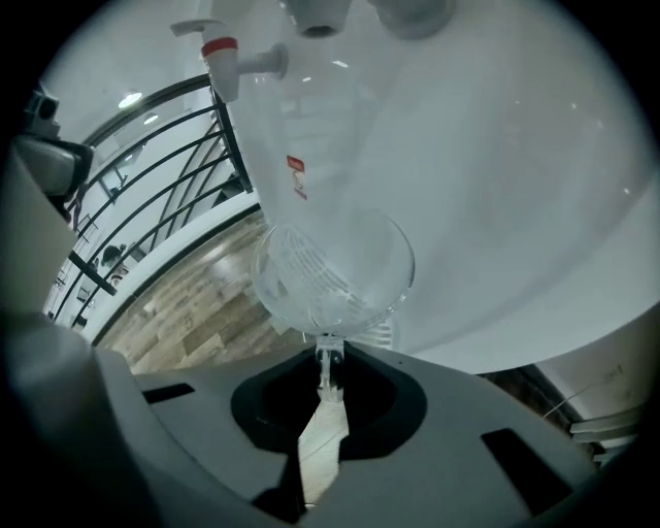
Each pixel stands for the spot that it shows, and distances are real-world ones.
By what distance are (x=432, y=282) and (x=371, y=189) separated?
0.064 meters

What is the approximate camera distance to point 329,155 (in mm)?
87

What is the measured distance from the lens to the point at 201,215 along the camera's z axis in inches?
41.24

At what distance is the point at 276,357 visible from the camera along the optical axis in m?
0.079

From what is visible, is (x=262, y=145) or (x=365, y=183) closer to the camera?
(x=365, y=183)

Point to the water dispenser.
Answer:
(495, 186)

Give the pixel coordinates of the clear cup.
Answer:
(331, 270)

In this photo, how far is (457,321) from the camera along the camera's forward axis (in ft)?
0.261

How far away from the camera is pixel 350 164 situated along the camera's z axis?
81 mm

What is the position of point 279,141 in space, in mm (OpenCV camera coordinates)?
(-50, -115, 120)

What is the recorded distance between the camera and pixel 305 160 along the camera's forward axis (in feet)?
0.357

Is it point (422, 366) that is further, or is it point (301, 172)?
point (301, 172)

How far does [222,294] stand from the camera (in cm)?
68.0

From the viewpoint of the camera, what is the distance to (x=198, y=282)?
0.725 meters

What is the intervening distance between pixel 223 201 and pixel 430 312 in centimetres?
157.7

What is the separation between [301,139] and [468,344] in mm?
192

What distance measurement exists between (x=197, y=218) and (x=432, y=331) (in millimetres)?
1590

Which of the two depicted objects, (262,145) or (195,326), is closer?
(262,145)

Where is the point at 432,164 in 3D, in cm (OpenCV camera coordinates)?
(3.9, -4.0, 5.0)
